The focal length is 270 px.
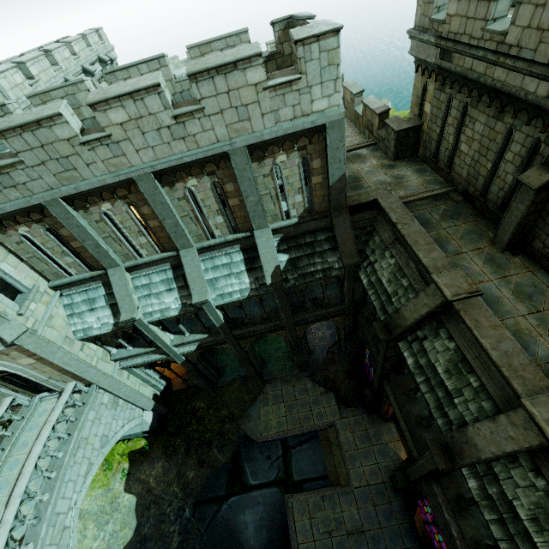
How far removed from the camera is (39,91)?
31.8 ft

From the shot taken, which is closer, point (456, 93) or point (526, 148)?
point (526, 148)

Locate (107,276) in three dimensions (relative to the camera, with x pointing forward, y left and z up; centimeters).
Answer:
(1209, 735, -9)

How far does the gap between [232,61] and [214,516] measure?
19.9 metres

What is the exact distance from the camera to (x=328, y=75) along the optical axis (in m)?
7.67

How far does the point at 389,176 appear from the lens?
12.9 m

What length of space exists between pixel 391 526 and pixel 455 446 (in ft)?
32.4

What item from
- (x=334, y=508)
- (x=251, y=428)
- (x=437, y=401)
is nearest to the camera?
(x=437, y=401)

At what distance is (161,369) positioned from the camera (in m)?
19.2

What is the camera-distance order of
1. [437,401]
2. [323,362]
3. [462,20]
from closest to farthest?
[437,401], [462,20], [323,362]

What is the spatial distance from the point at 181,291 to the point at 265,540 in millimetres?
13033

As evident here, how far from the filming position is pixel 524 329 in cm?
733

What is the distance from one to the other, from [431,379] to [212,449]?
1396 cm

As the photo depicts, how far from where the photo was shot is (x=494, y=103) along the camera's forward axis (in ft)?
28.1

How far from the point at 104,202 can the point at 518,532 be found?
1426cm

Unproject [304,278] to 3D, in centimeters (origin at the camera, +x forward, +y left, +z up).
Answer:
(1202, -130, -17)

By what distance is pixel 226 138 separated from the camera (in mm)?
8461

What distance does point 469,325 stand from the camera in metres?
7.06

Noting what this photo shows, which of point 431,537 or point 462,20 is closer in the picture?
point 462,20

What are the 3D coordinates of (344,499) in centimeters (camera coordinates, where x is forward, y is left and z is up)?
(1375, -350, -1128)

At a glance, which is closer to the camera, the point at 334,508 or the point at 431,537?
the point at 431,537

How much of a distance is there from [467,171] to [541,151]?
2.97 meters

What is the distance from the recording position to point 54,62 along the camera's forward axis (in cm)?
1627
